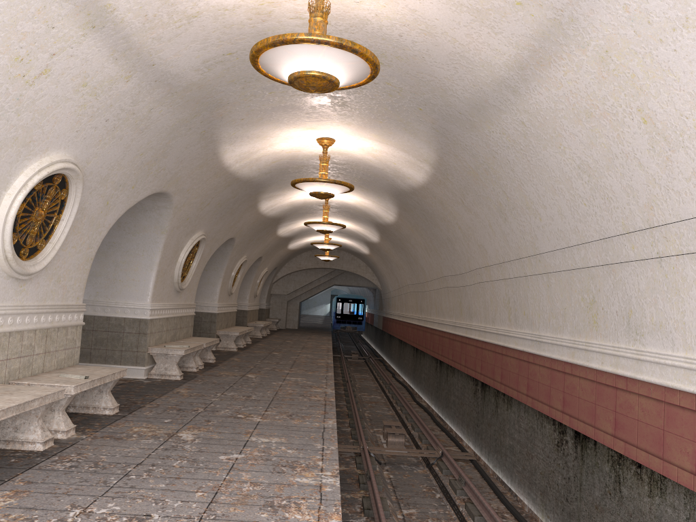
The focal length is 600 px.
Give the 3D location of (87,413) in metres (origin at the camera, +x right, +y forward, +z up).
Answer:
(-2.96, 6.86, -1.74)

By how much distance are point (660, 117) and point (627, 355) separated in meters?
2.16

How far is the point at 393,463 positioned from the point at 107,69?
7526 mm

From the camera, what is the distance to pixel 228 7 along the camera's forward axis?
5.12 m

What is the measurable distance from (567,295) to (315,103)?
3926mm

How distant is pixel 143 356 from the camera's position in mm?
9883

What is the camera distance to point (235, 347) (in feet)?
52.4

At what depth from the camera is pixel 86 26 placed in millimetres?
4488

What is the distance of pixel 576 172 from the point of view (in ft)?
17.9

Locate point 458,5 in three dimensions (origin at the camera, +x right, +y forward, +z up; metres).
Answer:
(0.86, 4.71, 2.00)

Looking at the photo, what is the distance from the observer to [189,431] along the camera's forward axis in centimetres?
629

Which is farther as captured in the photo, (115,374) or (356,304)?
(356,304)

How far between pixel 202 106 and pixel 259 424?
372cm

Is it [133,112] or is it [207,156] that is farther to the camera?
[207,156]

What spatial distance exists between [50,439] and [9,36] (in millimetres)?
3378

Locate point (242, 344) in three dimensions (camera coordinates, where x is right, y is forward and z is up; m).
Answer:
(-3.02, 17.22, -2.38)

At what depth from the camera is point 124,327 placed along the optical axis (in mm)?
9906

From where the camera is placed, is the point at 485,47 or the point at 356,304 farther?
the point at 356,304

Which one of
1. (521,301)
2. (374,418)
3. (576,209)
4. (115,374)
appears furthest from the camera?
(374,418)

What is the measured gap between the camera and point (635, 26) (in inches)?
145

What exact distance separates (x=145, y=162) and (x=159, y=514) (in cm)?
455

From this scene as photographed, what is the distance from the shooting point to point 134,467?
4.90 meters

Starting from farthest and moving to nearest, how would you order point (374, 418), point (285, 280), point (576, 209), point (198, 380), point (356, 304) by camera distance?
point (356, 304) → point (285, 280) → point (374, 418) → point (198, 380) → point (576, 209)
